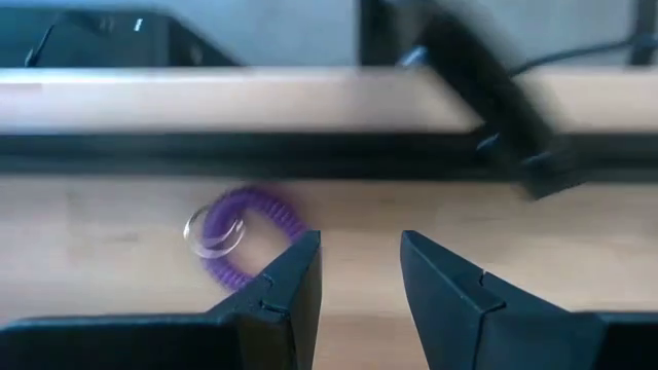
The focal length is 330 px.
**For the TCP to reach the dark frame rail at pixel (307,154), what translation is needed in the TCP frame? Give it in mm.**
left 22, up 20, forward 35

